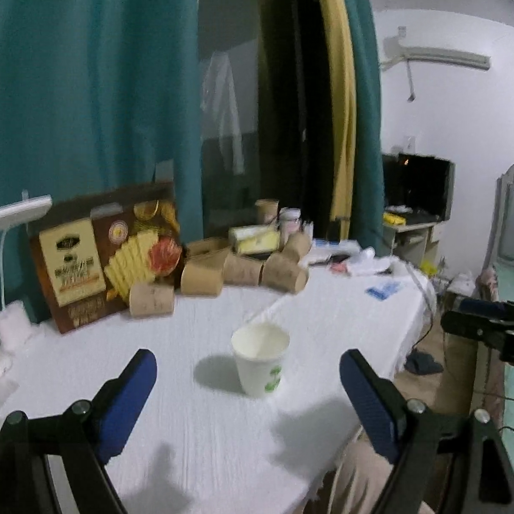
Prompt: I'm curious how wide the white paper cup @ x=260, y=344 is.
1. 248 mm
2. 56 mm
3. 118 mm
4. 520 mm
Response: 2.

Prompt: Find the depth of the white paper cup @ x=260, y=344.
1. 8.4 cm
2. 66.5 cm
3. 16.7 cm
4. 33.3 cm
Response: 4.

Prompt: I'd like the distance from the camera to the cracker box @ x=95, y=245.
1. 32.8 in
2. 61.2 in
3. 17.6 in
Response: 3.

